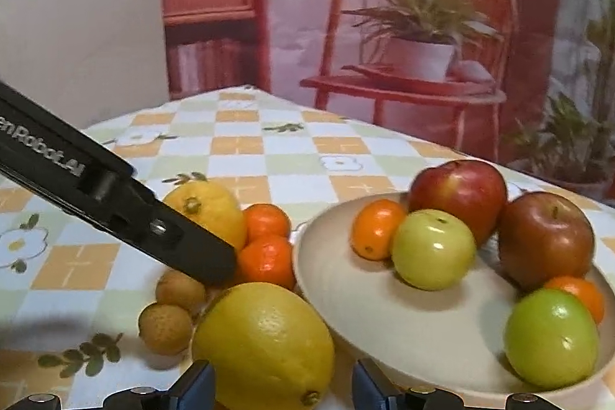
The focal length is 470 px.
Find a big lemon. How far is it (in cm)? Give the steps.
Location: (268, 346)
Opposite edges: (205, 314), (323, 392)
Size in the image = sqrt((323 - 205)**2 + (392 - 314)**2) = 141 px
True size ~ 5.7 cm
Distance from the camera = focal length * true size / size in the image = 470 * 5.7 / 141 = 19.0 cm
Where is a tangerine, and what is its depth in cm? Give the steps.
Location: (375, 225)
Opposite edges: (363, 257), (387, 199)
Size in the image = sqrt((387 - 363)**2 + (257 - 199)**2) = 63 px
True size ~ 4.2 cm
Distance from the camera = focal length * true size / size in the image = 470 * 4.2 / 63 = 31.3 cm
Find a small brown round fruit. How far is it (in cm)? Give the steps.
Location: (165, 326)
Opposite edges: (165, 304), (165, 355)
Size in the image = 355 - 304 = 51 px
True size ~ 2.6 cm
Distance from the camera = focal length * true size / size in the image = 470 * 2.6 / 51 = 24.0 cm
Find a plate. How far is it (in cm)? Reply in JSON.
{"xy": [441, 340], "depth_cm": 24.3}
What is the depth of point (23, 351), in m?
0.23
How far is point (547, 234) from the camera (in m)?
0.24
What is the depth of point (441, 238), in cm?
25.5
